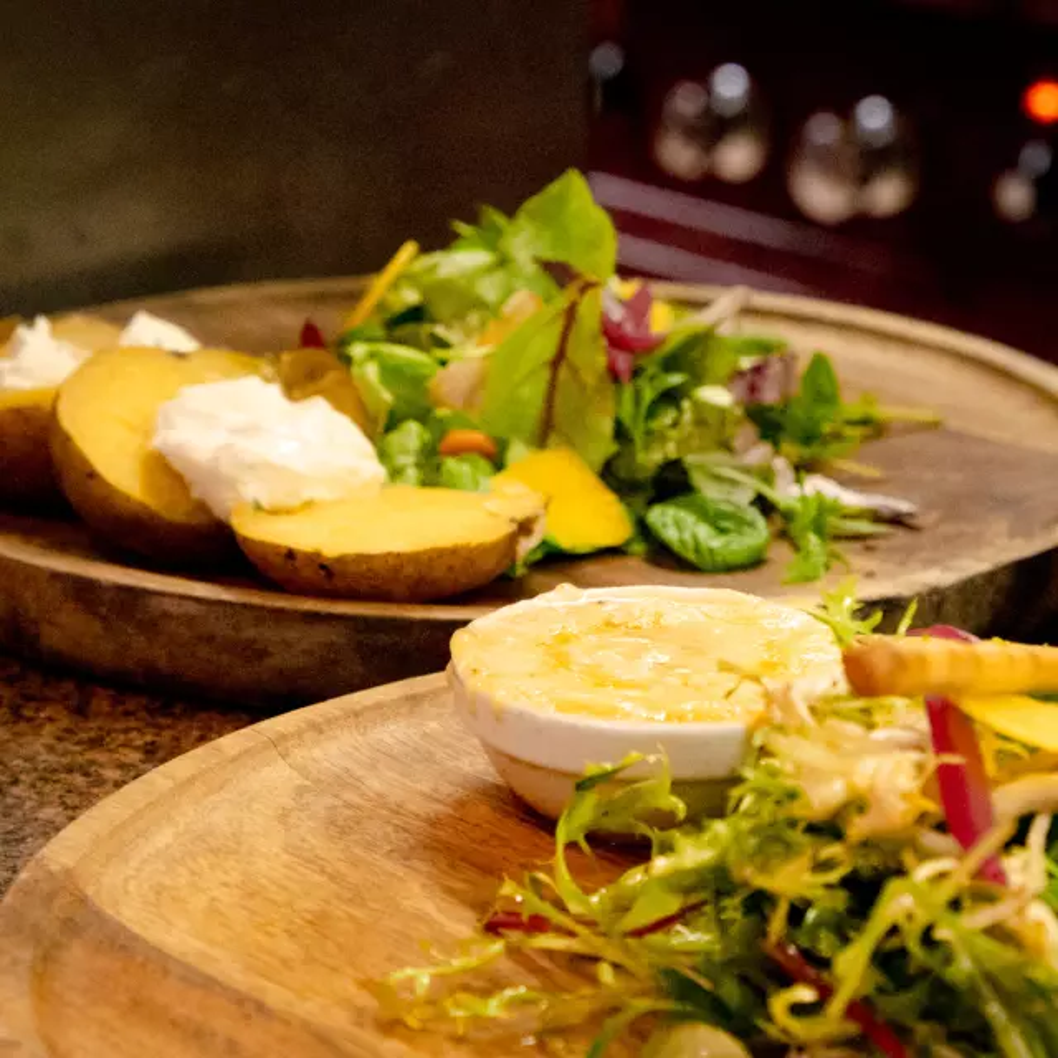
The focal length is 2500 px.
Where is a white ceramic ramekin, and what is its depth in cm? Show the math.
Pixel: (590, 739)
Edges: (465, 723), (743, 756)
Apparent span = sqrt((743 - 465)^2 + (756 - 723)^2) = 280 px
True span ≈ 6.2 cm
Distance = focal length * true span / apparent span = 2500 * 6.2 / 280 = 55.4 cm
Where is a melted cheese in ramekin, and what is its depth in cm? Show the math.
Pixel: (643, 653)
Edges: (452, 653), (838, 653)
Apparent span = 838 - 452 = 386 px
True span ≈ 8.9 cm
Distance = focal length * true span / apparent span = 2500 * 8.9 / 386 = 57.6 cm
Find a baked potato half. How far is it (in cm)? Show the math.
Pixel: (387, 544)
Edges: (242, 548), (536, 518)
Apparent span = sqrt((536 - 242)^2 + (548 - 518)^2) = 296 px
True span ≈ 8.2 cm
Distance = focal length * true span / apparent span = 2500 * 8.2 / 296 = 69.3 cm
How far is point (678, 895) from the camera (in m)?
0.53
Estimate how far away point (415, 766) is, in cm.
60.6
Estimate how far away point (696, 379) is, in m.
0.84
